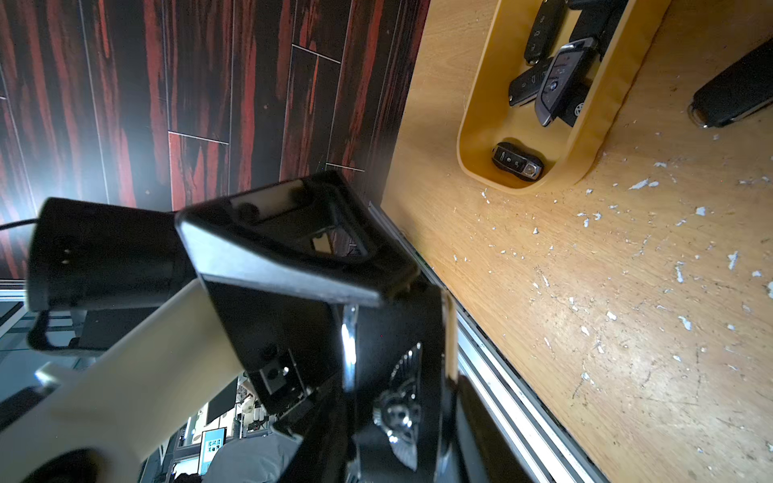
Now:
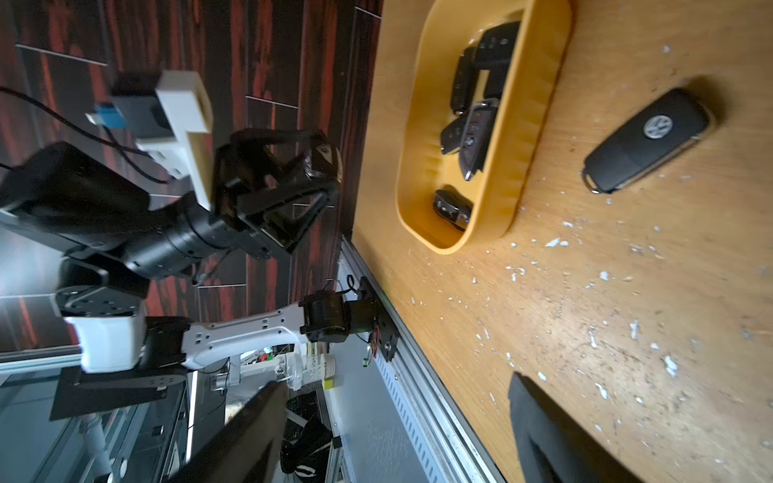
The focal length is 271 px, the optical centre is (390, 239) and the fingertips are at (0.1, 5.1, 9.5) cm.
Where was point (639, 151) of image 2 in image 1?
[770, 77]
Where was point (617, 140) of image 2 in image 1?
[745, 68]
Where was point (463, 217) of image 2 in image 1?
[531, 167]
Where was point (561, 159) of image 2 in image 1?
[659, 100]
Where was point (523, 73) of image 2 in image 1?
[640, 4]
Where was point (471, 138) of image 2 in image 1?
[554, 82]
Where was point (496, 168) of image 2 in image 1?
[596, 102]
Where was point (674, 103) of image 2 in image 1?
out of view
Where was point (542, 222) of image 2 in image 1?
[628, 166]
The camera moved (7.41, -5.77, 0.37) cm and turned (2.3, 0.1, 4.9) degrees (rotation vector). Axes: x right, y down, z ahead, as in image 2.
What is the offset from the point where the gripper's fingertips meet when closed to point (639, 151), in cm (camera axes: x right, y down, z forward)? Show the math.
Match in image 1: (770, 77)
Lens distortion: small
With the camera's turn undone = (770, 77) rotated by (-2.3, -0.1, -4.9) degrees = (745, 61)
Parallax in x = 745 − 639 = 106 px
Pixels from centre = 745 − 390 = 355 px
Depth = (focal length × move right − pixels from centre × move ahead) / parallax = (271 × 7.41 − 355 × 0.37) / 106 = (2008.11 − 131.35) / 106 = 1876.76 / 106 = 17.7 cm
Right of the camera ≈ 16.3 cm
Down from the camera ≈ -5.4 cm
Offset = (right, down, depth) − fingertips = (16.3, -5.4, 17.7) − (0.1, 5.1, 9.5) = (16.2, -10.5, 8.2) cm
Between the fingers? no
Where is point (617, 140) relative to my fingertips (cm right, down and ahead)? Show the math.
Match in image 1: (745, 68)
Lens distortion: small
With the camera's turn undone = (745, 68) rotated by (-2.3, -0.1, -4.9) degrees = (720, 55)
Parallax in x = 720 − 617 = 103 px
Pixels from centre = 720 − 390 = 330 px
Depth = (focal length × move right − pixels from centre × move ahead) / parallax = (271 × 7.41 − 330 × 0.37) / 103 = (2008.11 − 122.1) / 103 = 1886.01 / 103 = 18.3 cm
Right of the camera ≈ 15.3 cm
Down from the camera ≈ -6.3 cm
Offset = (right, down, depth) − fingertips = (15.3, -6.3, 18.3) − (0.1, 5.1, 9.5) = (15.2, -11.4, 8.8) cm
Between the fingers? no
